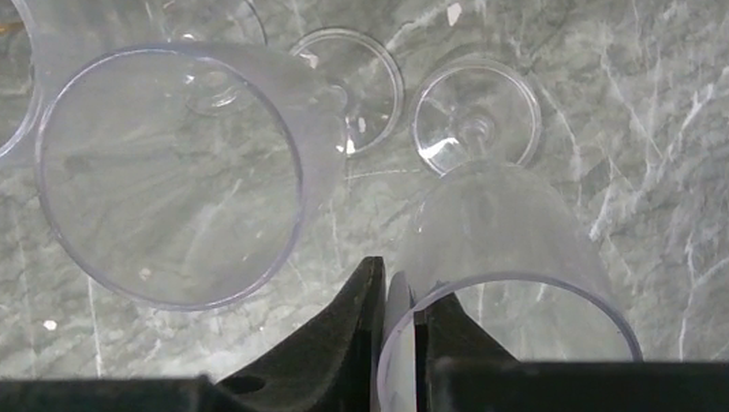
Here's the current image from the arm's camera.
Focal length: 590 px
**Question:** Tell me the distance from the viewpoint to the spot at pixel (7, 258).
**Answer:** approximately 36.7 cm

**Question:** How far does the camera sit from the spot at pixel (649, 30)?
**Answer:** approximately 29.0 cm

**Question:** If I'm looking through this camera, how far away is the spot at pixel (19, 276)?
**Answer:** approximately 36.9 cm

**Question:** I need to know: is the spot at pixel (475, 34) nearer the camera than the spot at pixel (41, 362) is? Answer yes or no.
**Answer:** yes

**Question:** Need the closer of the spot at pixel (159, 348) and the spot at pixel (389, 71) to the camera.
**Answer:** the spot at pixel (389, 71)

